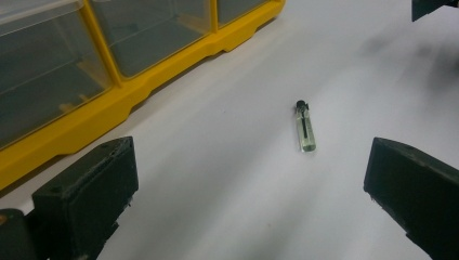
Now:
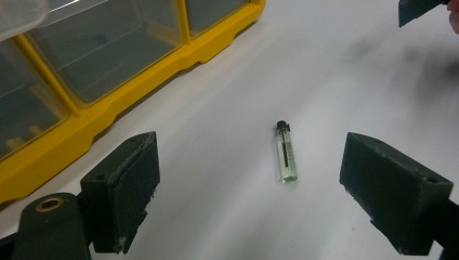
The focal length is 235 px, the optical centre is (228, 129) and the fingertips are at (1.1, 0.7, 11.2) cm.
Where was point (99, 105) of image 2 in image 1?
[138, 79]
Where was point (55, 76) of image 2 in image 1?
[108, 50]
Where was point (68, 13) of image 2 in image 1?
out of view
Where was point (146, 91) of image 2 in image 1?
[177, 72]
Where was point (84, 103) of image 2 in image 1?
[126, 76]
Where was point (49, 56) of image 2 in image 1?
[105, 33]
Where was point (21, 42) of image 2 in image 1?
[87, 15]
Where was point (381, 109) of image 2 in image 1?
[394, 98]
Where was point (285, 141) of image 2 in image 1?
[304, 117]
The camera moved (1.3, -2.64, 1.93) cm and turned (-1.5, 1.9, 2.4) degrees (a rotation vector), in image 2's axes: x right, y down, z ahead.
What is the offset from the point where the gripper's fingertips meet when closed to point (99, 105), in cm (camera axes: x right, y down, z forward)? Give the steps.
Match in image 1: (138, 79)
Lens distortion: small
Without the rotation = (138, 79) rotated by (1.5, -1.9, -2.4) degrees = (126, 76)
Parallax in y = 76 - 105 = -29 px
Pixels from centre = 76 - 129 = -53 px
Depth = (focal length * move down - pixels from centre * move ahead) / parallax = (235 * (-2.64) - (-53) * 1.93) / (-29) = (-620.4 - (-102.29)) / (-29) = -518.11 / (-29) = 17.9 cm
Right of the camera = (x - centre x) * depth / focal length = (99 - 228) * 17.9 / 235 = -9.8 cm
Down from the camera = (y - centre y) * depth / focal length = (105 - 129) * 17.9 / 235 = -1.8 cm
From the fingertips = (right, down, depth) - fingertips = (-9.8, -1.8, 17.9) - (1.1, 0.7, 11.2) = (-10.9, -2.5, 6.7) cm
If I closed now, would that point be between the fingertips? no
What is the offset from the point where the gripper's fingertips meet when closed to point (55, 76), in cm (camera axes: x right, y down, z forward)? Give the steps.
Match in image 1: (108, 50)
Lens distortion: small
Without the rotation = (108, 50) rotated by (1.5, -1.9, -2.4) degrees = (93, 47)
Parallax in x = 93 - 55 = 38 px
Pixels from centre = 93 - 228 = -135 px
Depth = (focal length * move right - pixels from centre * move ahead) / parallax = (235 * 1.3 - (-135) * 1.93) / 38 = (305.5 - (-260.55)) / 38 = 566.05 / 38 = 14.9 cm
Right of the camera = (x - centre x) * depth / focal length = (55 - 228) * 14.9 / 235 = -11.0 cm
Down from the camera = (y - centre y) * depth / focal length = (76 - 129) * 14.9 / 235 = -3.4 cm
From the fingertips = (right, down, depth) - fingertips = (-11.0, -3.4, 14.9) - (1.1, 0.7, 11.2) = (-12.1, -4.1, 3.7) cm
If I closed now, would that point be between the fingertips? no
